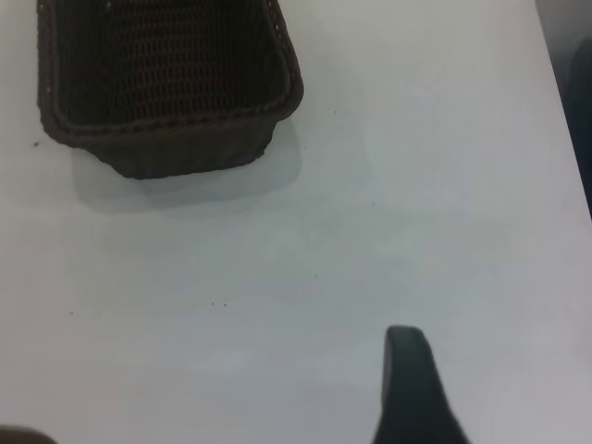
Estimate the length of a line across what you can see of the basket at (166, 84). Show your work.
Real size ≈ 19.8 cm
Opposite edges: (38, 89), (302, 89)
Size in the image = 302 - 38 = 264 px
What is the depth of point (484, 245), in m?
0.501
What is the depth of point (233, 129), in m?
0.421
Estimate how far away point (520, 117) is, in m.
0.584
